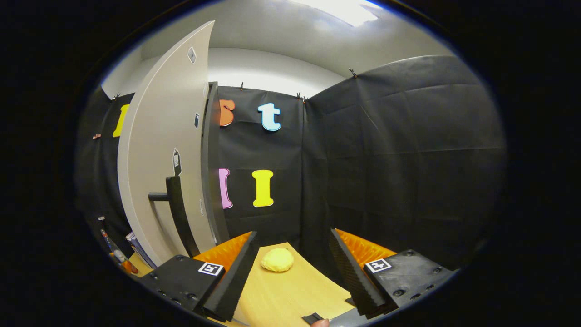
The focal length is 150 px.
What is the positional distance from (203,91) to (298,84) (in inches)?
53.12

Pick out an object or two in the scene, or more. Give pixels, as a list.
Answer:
- door [159, 150]

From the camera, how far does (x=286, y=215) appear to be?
119.3 centimetres

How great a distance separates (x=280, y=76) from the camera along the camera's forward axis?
4.143 ft

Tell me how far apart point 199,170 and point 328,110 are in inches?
38.06

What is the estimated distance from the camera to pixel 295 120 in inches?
49.54

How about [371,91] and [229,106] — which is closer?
[371,91]

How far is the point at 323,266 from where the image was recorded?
3.148 ft

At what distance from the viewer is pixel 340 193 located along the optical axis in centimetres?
90.0

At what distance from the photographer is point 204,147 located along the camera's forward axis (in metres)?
0.377

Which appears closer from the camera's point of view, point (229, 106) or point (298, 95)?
point (229, 106)

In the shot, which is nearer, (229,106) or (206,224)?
(206,224)

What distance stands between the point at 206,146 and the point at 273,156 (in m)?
0.772

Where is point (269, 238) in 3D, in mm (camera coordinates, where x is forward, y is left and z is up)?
(1105, 191, -706)

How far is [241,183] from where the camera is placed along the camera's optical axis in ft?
3.329

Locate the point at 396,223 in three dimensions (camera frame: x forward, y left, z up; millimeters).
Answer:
(519, -519, -316)

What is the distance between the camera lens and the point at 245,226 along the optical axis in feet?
3.316

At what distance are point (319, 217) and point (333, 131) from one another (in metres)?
0.757
